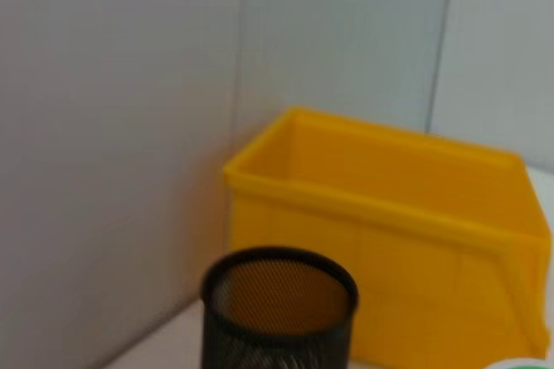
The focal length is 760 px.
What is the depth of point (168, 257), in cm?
52.5
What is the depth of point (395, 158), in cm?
59.5
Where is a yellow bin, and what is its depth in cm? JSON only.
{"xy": [435, 223], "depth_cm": 45.9}
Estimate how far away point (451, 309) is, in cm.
47.9
